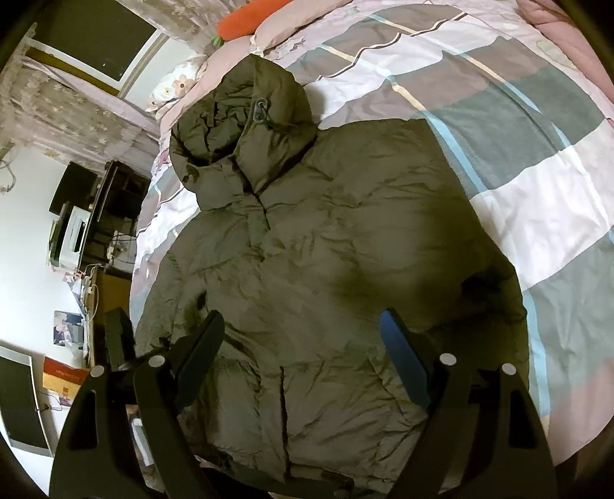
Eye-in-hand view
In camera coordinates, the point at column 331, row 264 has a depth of 27.7 cm.
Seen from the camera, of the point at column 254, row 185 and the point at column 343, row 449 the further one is the point at column 254, row 185.
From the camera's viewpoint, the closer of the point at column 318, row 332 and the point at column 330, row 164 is the point at column 318, row 332.
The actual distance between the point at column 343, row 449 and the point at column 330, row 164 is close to 37.1 cm.
